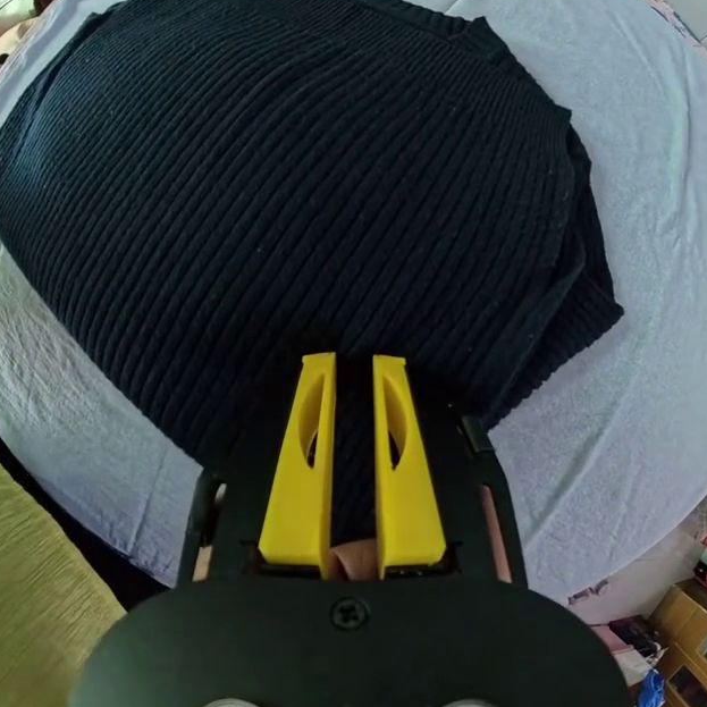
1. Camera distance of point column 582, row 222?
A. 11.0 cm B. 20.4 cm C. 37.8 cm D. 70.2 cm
B
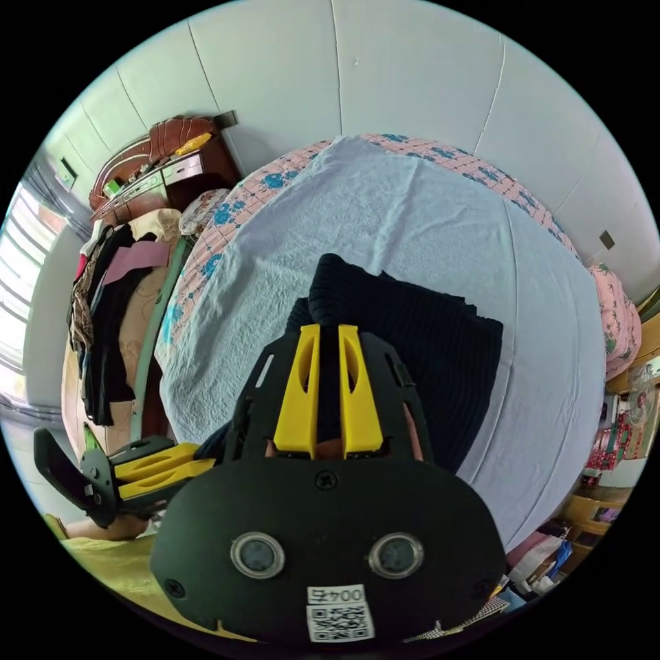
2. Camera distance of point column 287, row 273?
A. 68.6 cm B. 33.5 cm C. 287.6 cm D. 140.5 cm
B
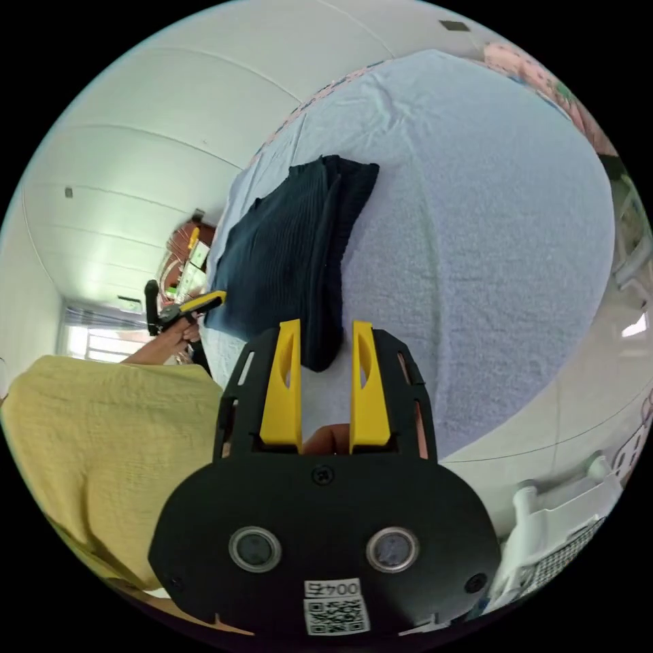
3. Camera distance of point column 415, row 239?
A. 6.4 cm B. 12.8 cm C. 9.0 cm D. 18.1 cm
D
